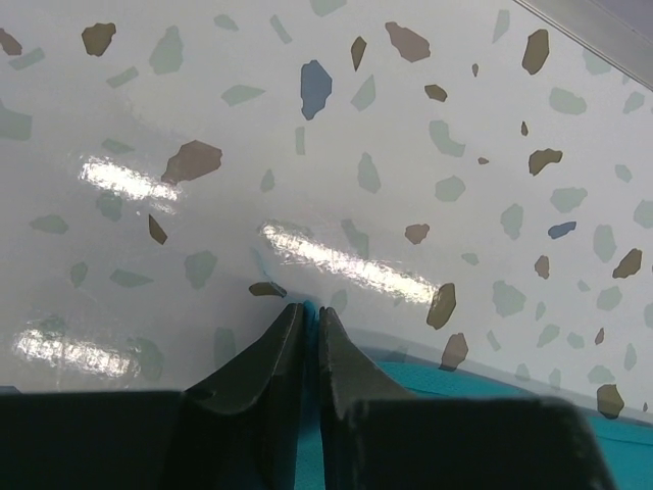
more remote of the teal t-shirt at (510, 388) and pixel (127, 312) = teal t-shirt at (510, 388)
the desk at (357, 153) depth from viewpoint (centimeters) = 15.6
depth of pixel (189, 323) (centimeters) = 14.5
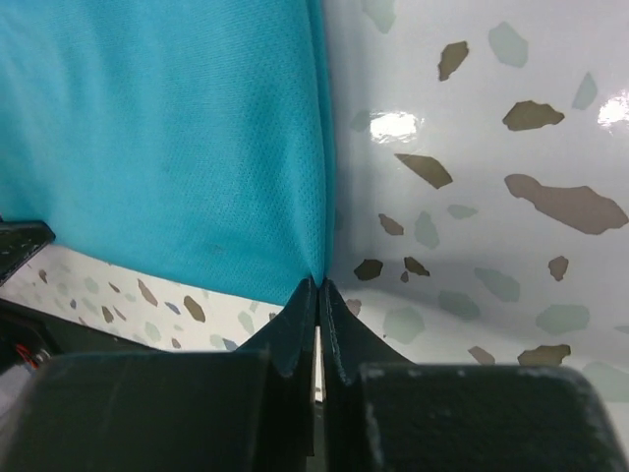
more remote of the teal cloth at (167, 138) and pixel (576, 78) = teal cloth at (167, 138)
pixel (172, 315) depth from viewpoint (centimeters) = 24.2
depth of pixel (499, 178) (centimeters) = 10.9
